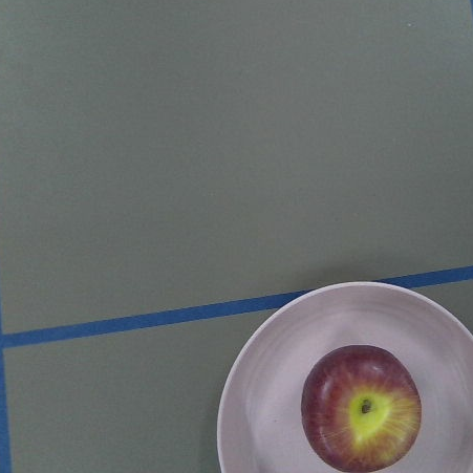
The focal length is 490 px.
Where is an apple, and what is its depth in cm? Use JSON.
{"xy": [361, 399], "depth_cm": 29.4}
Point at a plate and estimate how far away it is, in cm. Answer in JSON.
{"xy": [460, 438], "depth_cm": 35.1}
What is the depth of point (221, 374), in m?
0.362
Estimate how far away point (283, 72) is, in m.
0.386
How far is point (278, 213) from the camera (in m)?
0.375
